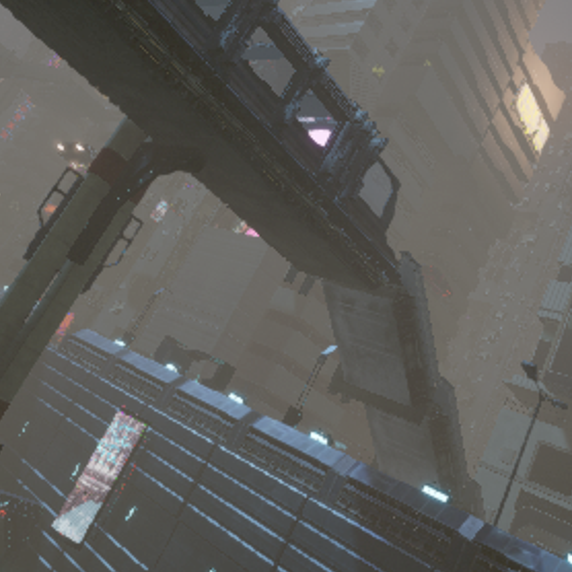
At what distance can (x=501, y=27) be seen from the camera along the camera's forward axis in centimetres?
6490

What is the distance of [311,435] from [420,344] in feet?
23.1

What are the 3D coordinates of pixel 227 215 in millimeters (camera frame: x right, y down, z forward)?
(-5465, -6922, 61712)

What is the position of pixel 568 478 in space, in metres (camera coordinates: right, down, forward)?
(17.31, 11.54, 40.98)

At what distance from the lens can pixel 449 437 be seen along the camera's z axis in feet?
104

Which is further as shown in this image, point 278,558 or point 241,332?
point 241,332

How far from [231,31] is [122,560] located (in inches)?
971

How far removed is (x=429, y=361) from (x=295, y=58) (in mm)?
15650

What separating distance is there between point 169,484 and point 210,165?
16.8 metres

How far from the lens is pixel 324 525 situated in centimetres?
2666

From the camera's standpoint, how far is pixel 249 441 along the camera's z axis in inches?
1249

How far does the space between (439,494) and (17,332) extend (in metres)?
16.9

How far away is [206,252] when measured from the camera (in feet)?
191

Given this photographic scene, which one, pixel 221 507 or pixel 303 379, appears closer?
pixel 221 507

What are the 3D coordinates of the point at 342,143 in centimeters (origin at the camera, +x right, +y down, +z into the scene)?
(199, -507, 2257)

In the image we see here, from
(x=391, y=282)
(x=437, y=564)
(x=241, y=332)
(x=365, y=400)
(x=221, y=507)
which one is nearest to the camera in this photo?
(x=437, y=564)

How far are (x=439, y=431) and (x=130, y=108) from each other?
815 inches

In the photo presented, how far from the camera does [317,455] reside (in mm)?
29090

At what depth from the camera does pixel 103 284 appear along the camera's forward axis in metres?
70.6

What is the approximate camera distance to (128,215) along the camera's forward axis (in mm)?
24138

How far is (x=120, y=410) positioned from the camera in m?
34.9

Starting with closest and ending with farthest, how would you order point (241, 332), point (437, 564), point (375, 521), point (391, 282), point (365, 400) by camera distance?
point (437, 564)
point (375, 521)
point (391, 282)
point (365, 400)
point (241, 332)

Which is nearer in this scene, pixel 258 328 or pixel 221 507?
pixel 221 507
